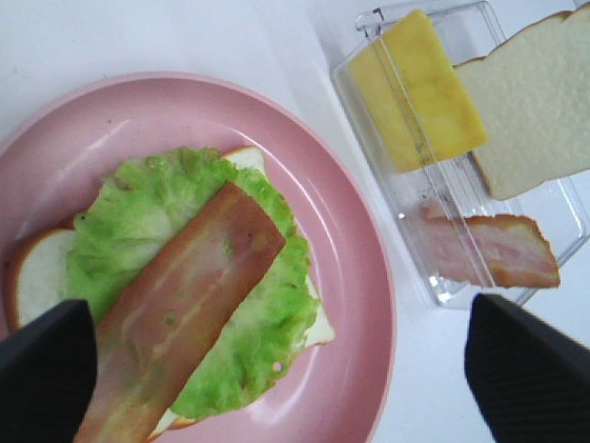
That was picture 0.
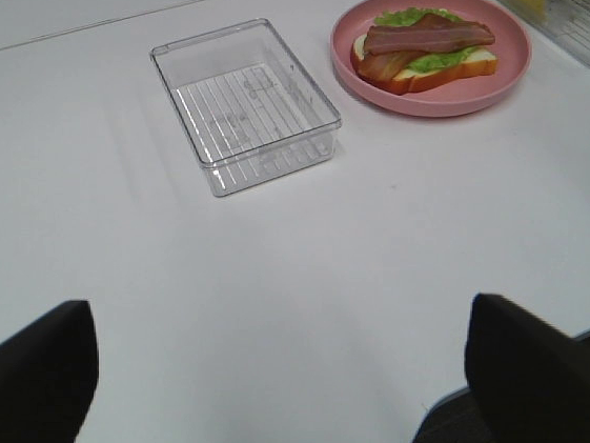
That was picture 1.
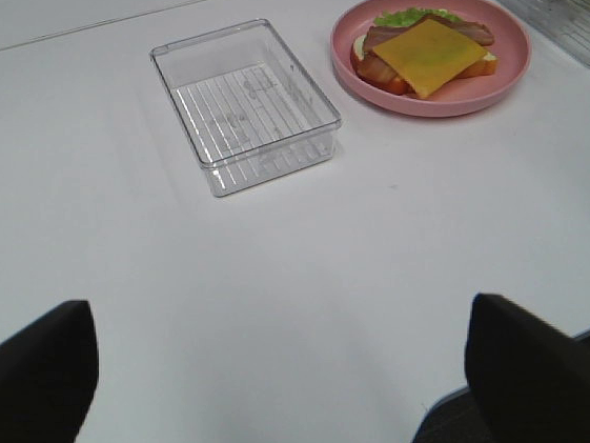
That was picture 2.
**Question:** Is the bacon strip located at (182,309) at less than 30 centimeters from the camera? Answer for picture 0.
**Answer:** yes

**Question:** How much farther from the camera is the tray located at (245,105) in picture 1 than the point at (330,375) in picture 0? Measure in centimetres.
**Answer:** 26.6 centimeters

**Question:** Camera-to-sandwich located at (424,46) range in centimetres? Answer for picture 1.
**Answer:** 54.3 centimeters

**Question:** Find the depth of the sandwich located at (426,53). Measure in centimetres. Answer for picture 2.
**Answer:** 54.0 centimeters

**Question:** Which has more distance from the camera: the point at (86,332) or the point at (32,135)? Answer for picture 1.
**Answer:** the point at (32,135)

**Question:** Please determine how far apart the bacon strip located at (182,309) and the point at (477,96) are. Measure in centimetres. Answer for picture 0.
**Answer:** 27.2 centimeters

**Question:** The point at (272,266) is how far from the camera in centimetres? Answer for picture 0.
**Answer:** 24.7 centimeters

